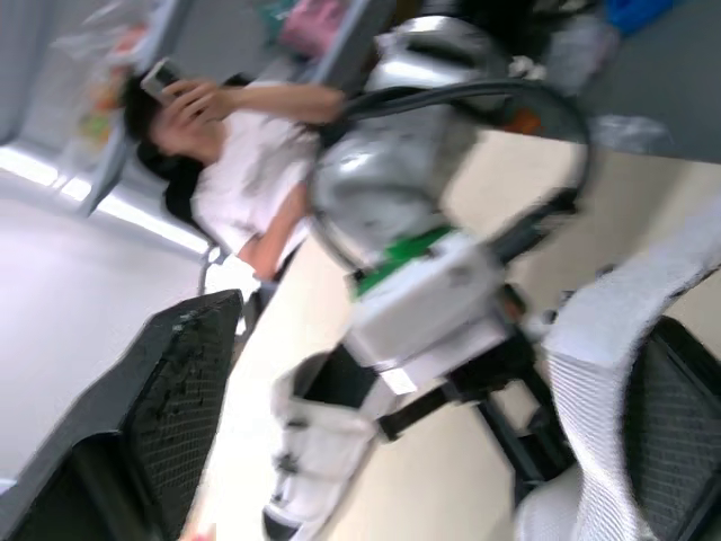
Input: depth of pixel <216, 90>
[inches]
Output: 40.3
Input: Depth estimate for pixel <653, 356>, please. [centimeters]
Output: 6.9
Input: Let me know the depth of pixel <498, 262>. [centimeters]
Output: 14.5
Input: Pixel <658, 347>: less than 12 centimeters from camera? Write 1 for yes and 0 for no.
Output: 1
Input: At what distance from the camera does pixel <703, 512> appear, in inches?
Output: 2.5
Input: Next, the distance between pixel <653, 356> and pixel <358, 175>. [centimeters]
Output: 15.1
